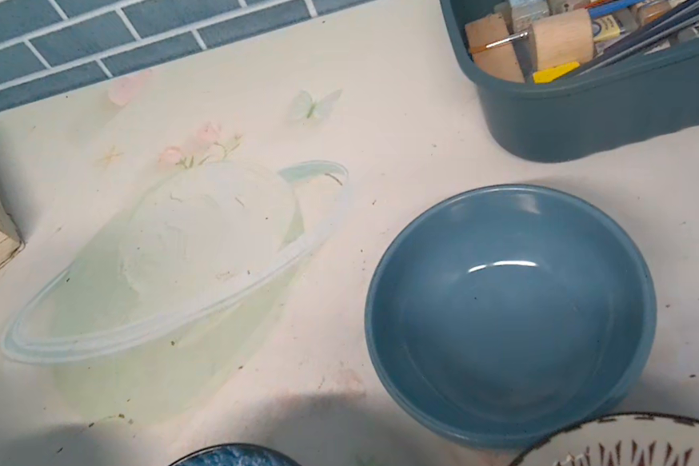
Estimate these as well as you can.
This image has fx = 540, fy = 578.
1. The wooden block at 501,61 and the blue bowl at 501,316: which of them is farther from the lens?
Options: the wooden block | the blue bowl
the wooden block
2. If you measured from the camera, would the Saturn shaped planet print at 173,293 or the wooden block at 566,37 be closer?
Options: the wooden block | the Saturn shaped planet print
the wooden block
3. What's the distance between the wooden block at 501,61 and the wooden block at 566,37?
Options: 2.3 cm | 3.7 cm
3.7 cm
